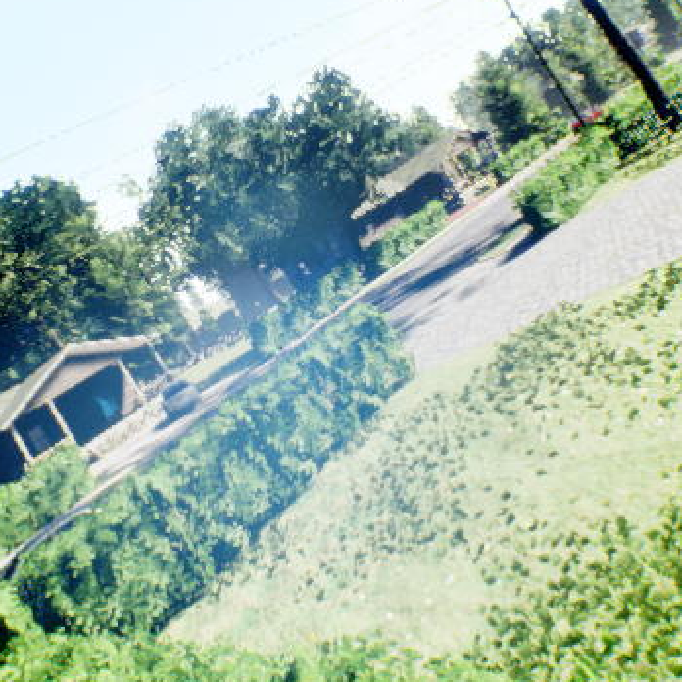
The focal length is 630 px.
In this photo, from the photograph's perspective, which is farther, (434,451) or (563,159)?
(563,159)

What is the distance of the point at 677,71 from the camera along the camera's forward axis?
3528 cm

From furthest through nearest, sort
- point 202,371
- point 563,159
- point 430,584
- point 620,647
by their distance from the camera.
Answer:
point 202,371, point 563,159, point 430,584, point 620,647

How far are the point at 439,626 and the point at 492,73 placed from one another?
218ft

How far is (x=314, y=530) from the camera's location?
10.1 m

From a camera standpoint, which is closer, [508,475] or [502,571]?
[502,571]

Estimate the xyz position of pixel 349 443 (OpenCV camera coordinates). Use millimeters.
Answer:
(101, 1962, 12793)

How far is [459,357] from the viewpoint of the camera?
13.6 metres

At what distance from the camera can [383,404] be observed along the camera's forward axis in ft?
44.7

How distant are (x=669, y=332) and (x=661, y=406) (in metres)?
1.42

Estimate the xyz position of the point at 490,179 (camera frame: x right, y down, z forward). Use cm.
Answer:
(1454, -1623, 6283)

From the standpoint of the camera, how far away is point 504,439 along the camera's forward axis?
8413 millimetres

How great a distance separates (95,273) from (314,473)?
56.9 metres

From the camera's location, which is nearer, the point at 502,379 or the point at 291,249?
the point at 502,379

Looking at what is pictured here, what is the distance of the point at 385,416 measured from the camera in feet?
41.6

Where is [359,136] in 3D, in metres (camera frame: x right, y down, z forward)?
(1.11, -13.31, 39.66)

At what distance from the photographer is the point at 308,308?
3734cm

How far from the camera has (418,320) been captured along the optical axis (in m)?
20.6

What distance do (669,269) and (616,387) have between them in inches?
136

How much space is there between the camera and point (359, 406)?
534 inches

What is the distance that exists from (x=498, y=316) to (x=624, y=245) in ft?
9.67

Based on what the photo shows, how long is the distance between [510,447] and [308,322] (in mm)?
28151

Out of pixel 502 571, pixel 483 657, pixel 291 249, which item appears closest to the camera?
pixel 483 657
